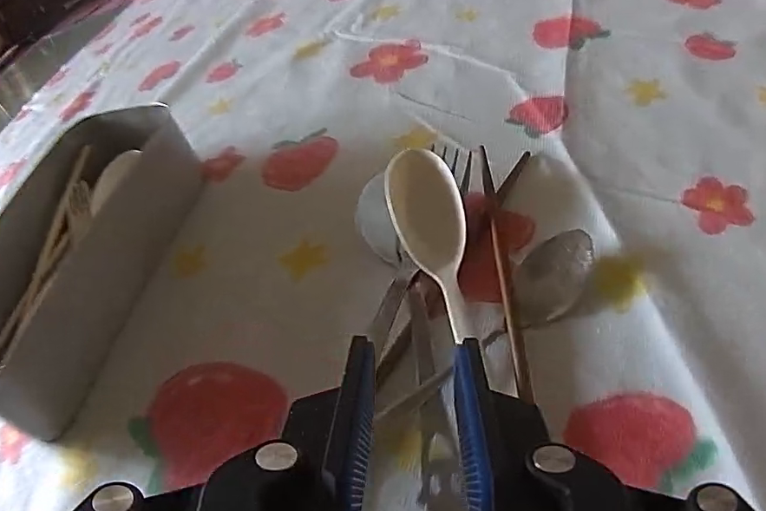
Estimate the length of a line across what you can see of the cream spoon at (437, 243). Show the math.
Physical span ≈ 2.7 cm
Edge pixels: (406, 254), (466, 235)
Span in the image = √((466 - 406)² + (254 - 235)²) = 63 px
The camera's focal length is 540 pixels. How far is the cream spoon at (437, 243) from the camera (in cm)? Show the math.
Depth = focal length · physical span / span in the image = 540 · 2.7 / 63 = 23.1 cm
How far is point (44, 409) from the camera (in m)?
0.204
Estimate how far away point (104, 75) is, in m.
0.538
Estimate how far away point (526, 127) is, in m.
0.283
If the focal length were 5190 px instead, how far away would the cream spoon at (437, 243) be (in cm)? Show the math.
Depth = focal length · physical span / span in the image = 5190 · 2.7 / 63 = 222.4 cm
